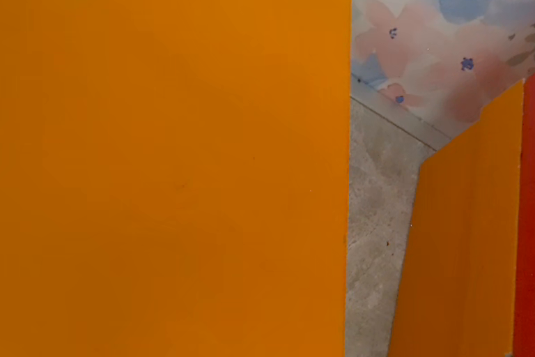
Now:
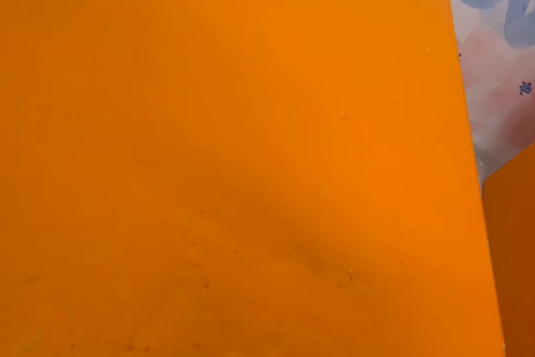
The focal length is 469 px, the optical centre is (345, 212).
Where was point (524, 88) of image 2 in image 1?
[466, 63]
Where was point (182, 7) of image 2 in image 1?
out of view
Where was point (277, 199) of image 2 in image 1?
[80, 302]
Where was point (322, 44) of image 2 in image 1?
[165, 93]
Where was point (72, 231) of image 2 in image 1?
out of view
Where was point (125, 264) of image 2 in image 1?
out of view
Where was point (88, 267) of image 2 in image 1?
out of view
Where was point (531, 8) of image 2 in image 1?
out of view
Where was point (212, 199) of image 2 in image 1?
out of view
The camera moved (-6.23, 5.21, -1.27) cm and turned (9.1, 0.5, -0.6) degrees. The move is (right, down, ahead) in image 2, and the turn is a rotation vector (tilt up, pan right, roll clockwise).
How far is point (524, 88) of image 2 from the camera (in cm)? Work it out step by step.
Same point in image 1: (466, 63)
Lens distortion: small, but non-square pixels can throw off triangulation
Depth ≈ 42.1 cm
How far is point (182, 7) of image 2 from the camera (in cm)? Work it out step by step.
Same point in image 1: out of view, so can't triangulate
Depth ≈ 16.9 cm
